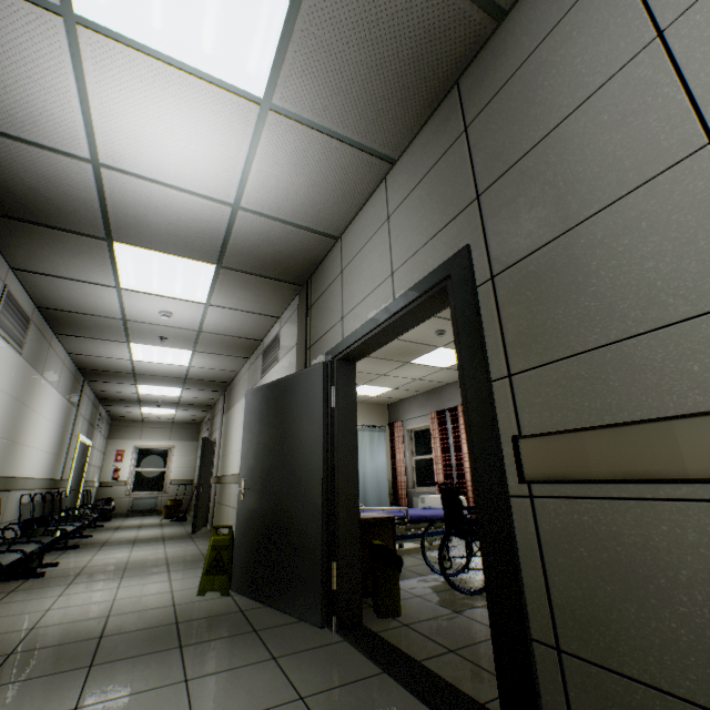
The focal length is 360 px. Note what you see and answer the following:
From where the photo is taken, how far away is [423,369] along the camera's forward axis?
7.89 meters

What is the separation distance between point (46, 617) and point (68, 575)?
179cm

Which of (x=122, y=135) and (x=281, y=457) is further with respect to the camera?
(x=281, y=457)

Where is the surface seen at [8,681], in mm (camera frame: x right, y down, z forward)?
(-1980, 1866, 2027)

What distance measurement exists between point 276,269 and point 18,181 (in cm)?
216

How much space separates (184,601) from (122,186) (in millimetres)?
3687

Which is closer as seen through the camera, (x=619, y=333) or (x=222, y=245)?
(x=619, y=333)

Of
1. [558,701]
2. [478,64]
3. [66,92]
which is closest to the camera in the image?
[558,701]

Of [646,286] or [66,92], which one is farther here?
[66,92]

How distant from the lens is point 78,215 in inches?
123

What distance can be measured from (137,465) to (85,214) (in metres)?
12.6

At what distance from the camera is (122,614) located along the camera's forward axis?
9.99 ft

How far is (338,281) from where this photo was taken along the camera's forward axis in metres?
3.41

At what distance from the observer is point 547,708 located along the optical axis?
1.23 m

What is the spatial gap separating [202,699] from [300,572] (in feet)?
3.56

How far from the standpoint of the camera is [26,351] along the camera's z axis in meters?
4.59

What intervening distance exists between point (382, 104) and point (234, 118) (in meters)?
0.96

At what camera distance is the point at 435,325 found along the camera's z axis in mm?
5594

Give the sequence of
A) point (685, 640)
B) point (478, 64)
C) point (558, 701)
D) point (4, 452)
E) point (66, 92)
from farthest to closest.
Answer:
point (4, 452) > point (66, 92) > point (478, 64) > point (558, 701) > point (685, 640)

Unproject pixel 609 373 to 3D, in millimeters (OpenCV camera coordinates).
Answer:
(857, 62, 1195)

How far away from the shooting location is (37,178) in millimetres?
2732

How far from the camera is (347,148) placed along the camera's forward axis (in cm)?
255

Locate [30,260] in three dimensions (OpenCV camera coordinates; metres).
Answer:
(-3.40, -0.99, 3.72)
